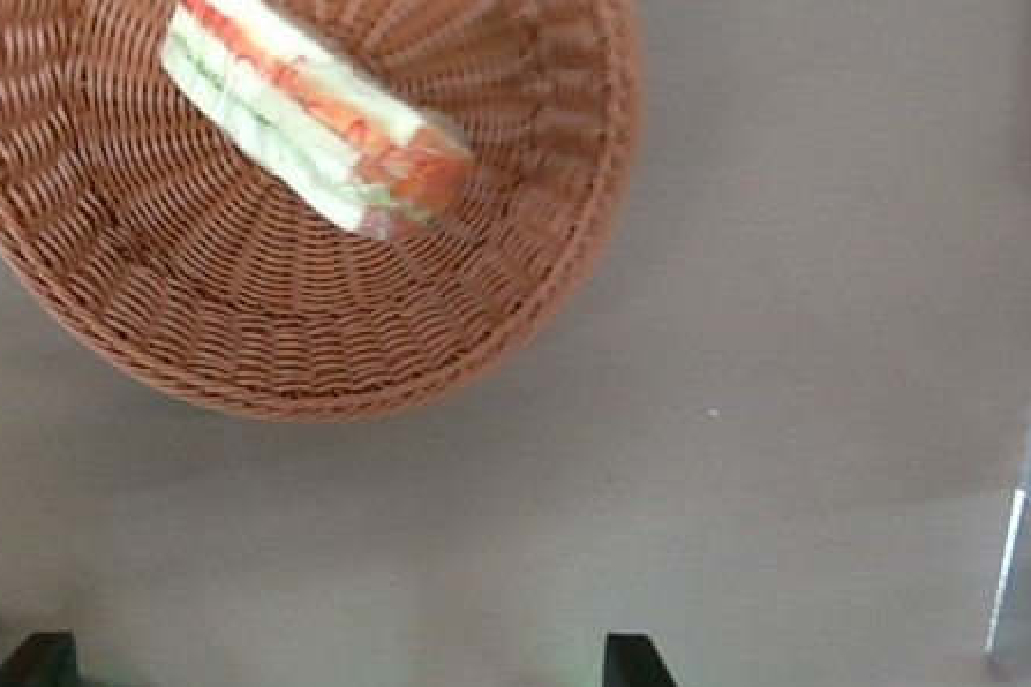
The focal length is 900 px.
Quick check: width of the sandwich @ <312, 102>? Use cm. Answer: Roughly 5.1 centimetres.
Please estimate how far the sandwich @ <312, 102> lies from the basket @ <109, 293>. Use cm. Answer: Roughly 16.1 centimetres.
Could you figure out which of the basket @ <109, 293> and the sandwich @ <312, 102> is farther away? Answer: The basket.
